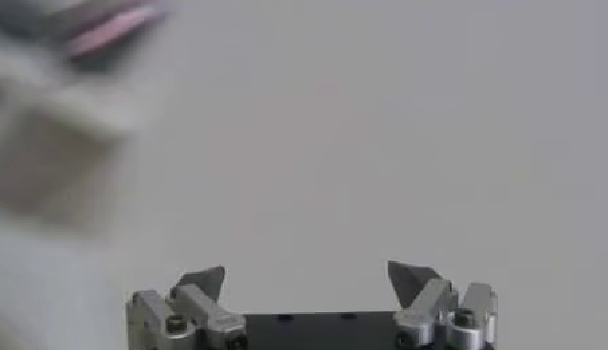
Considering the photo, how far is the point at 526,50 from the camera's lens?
0.423 metres

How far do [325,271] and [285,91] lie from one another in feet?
0.803

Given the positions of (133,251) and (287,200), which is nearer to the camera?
(287,200)

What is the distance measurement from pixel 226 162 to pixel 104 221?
23.4cm

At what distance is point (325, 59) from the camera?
0.568 m

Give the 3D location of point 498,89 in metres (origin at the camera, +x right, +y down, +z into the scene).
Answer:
(0.186, -0.082, 0.425)

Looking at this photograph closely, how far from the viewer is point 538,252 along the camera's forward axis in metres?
0.373

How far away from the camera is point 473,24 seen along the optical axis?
46.3 cm

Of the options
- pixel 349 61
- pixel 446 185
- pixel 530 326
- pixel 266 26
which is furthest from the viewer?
pixel 266 26

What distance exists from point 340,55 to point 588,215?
327 millimetres

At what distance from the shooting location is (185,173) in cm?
63.4

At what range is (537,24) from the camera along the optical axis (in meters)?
0.426

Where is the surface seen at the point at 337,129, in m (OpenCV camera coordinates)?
(0.040, -0.054, 0.531)

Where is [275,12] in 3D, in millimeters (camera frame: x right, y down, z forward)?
(-40, -230, 629)

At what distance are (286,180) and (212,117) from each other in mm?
166

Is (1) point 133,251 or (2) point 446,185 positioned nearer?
(2) point 446,185

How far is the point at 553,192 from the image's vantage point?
38.1 cm

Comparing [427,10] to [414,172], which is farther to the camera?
[427,10]

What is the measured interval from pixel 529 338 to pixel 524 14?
0.303 meters

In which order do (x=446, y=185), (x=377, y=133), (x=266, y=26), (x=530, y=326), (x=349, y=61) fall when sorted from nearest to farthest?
(x=530, y=326), (x=446, y=185), (x=377, y=133), (x=349, y=61), (x=266, y=26)

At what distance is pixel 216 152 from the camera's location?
2.021 ft

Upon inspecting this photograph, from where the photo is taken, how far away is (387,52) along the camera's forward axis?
1.711 feet

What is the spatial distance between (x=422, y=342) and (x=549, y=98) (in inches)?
13.23
